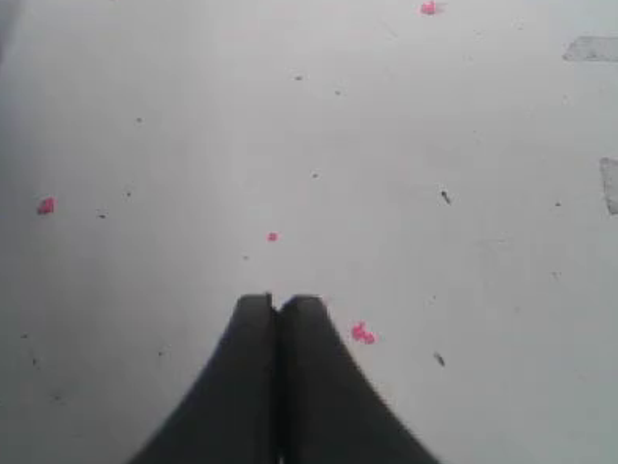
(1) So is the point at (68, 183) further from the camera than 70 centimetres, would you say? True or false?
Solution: False
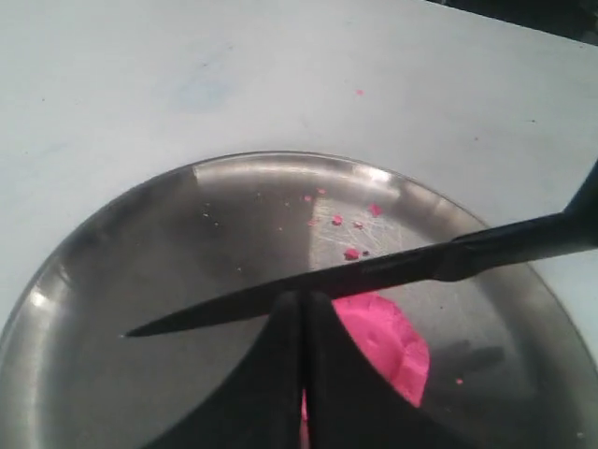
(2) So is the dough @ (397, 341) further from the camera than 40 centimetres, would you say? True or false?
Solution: False
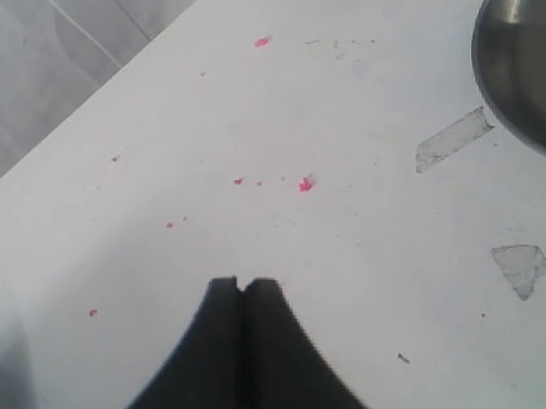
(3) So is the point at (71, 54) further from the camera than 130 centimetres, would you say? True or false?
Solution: False
